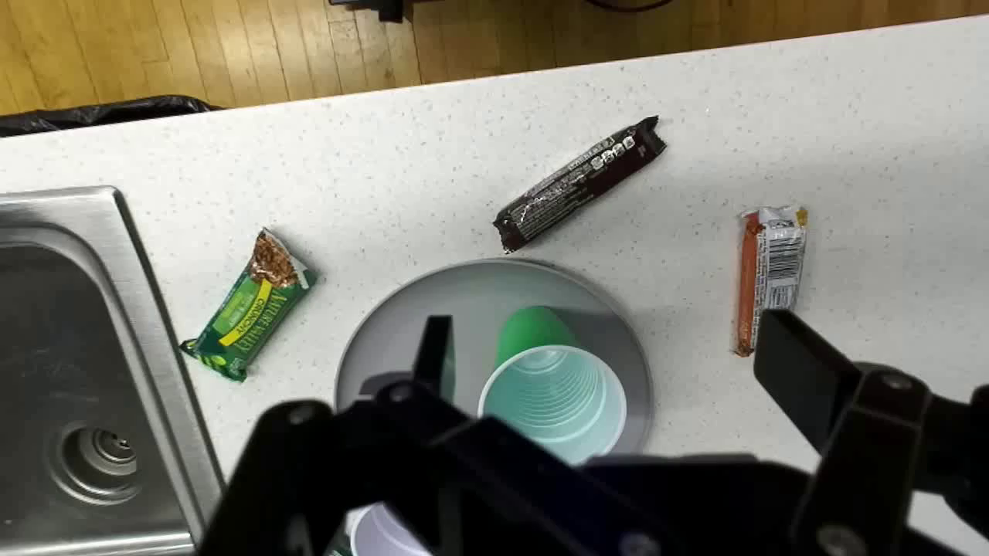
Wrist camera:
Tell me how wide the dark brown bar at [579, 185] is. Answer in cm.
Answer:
3.1
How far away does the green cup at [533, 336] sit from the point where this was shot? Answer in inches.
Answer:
15.4
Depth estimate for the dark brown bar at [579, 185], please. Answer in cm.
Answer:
40.0
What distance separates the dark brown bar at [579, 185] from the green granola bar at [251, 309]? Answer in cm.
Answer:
26.5
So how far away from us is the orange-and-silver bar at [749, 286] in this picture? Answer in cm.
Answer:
43.5
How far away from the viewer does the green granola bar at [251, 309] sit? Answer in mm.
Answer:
432
